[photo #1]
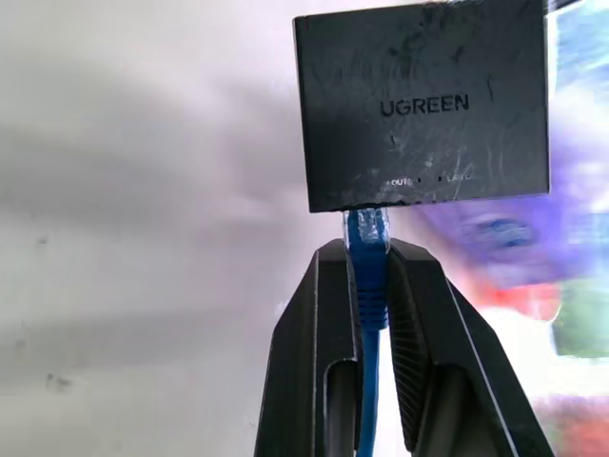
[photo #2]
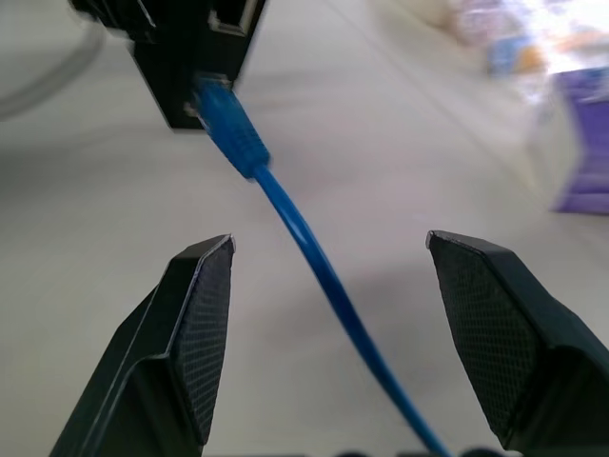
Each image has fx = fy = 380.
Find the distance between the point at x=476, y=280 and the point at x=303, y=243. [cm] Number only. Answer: 4.0
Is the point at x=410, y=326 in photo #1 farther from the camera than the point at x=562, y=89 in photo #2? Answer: No.
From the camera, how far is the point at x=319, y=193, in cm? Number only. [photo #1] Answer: 7.8
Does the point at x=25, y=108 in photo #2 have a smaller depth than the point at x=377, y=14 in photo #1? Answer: No.
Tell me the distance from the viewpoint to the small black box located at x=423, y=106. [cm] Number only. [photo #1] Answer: 7.5
